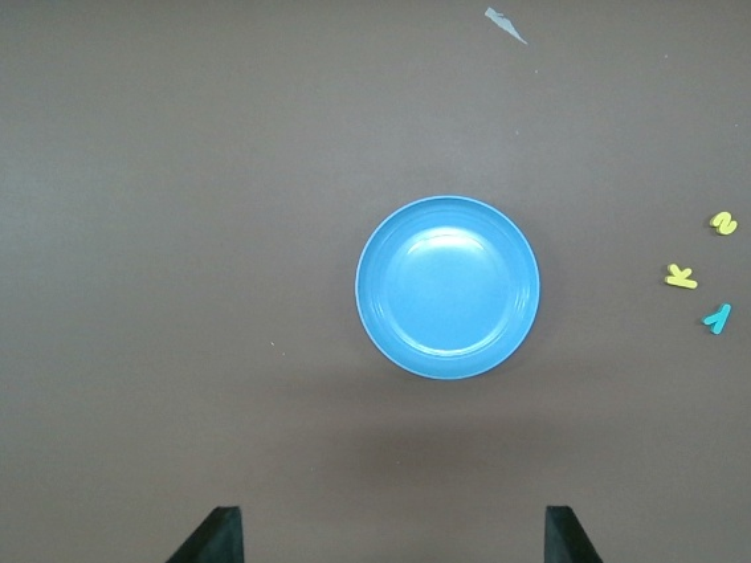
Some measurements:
The camera is separated from the blue plate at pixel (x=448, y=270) by fifty-seven centimetres.
The TCP must translate sideways to align with the blue plate, by three centimetres right.
In the tool frame, the up-or-down offset from the tool line to the blue plate is eight centimetres up.
